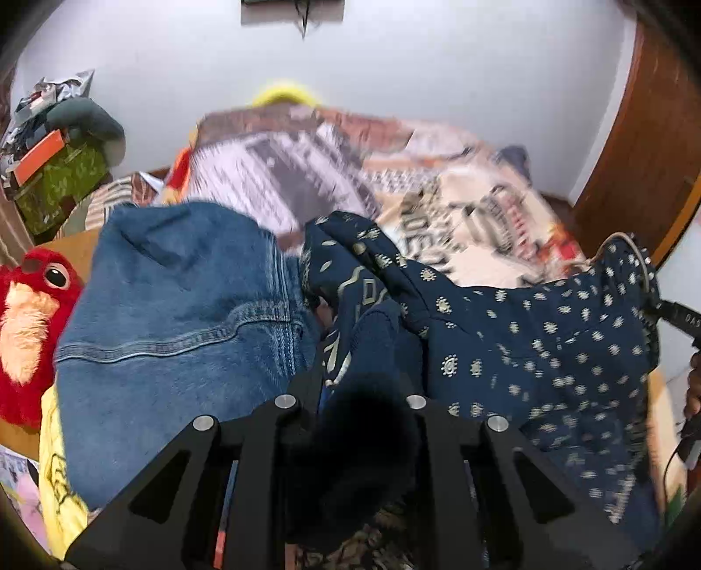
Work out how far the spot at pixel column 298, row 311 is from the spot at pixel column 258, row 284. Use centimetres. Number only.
3.0
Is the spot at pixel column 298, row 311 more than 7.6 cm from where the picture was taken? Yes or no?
yes
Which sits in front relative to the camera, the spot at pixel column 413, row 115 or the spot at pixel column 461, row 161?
spot at pixel column 461, row 161
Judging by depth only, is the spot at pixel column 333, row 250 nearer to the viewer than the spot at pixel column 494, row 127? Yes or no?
yes
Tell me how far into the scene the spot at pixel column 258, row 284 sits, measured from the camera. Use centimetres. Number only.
15.8
